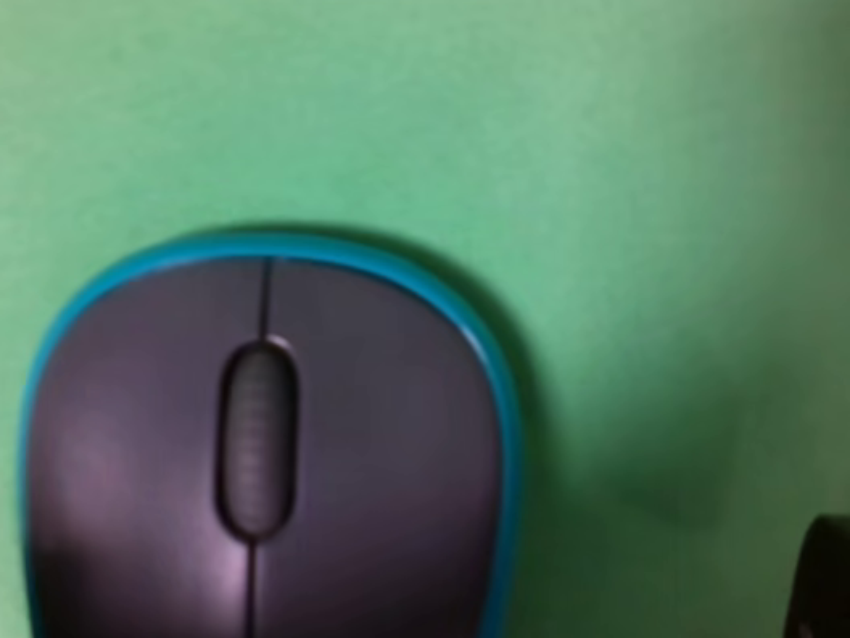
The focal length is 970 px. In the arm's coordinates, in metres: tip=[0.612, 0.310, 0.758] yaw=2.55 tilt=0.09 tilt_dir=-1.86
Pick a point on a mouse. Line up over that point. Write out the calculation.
Mouse: pixel (272, 430)
Going straight down, the gripper lands at: (369, 602)
Error right in the image ≈ -0.011 m
Error up in the image ≈ 0.026 m
Image right, in the arm's axes = (cos(yaw), sin(yaw)) = (cos(2.55), sin(2.55)) = (-0.830, 0.558)
Image up, in the arm's axes = (-sin(yaw), cos(yaw)) = (-0.558, -0.830)
Move = error right × image right + error up × image up = -0.011 × (-0.830, 0.558) + 0.026 × (-0.558, -0.830) = (-0.005, -0.028) m
Goal = tip + move = (0.612, 0.310) + (-0.005, -0.028) = (0.607, 0.282) m
Distance to move = √((-0.005)² + (-0.028)²) = 0.028 m
Lined up before the move (within 0.02 m)? 0.028 ≥ 0.02, so no
